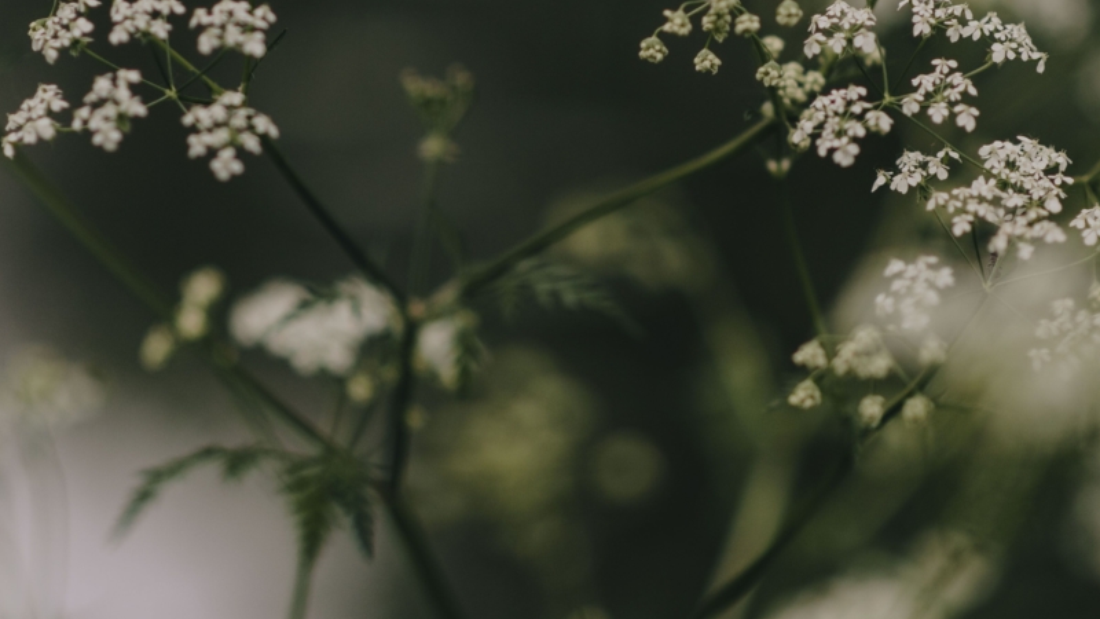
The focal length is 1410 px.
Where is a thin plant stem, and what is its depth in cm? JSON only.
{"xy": [604, 208], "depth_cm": 15.8}
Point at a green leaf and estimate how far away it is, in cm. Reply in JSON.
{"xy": [182, 469], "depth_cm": 15.1}
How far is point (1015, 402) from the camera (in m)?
0.232
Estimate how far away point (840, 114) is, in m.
0.142
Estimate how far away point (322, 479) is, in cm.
15.7
